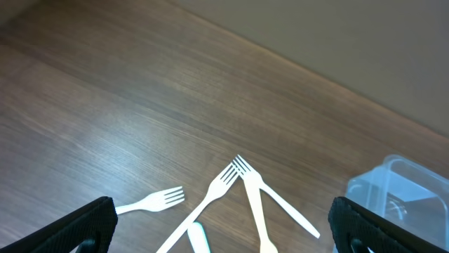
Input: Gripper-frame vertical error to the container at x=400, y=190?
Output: The TCP, moving up or down in the gripper's own frame to center on the container at x=400, y=190, needs to go 0.191 m down.
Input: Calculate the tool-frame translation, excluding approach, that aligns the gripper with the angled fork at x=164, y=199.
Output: Go 0.090 m to the left and 0.176 m down.
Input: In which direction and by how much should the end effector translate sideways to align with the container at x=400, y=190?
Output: 0.297 m to the right, roughly.
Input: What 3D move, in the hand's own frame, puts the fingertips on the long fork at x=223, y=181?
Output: The TCP reaches the long fork at x=223, y=181 after a tool-frame translation of 0.002 m to the left, 0.169 m down and 0.222 m forward.
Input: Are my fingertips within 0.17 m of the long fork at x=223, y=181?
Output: No.
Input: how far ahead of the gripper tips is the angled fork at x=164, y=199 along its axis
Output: Around 0.188 m forward.
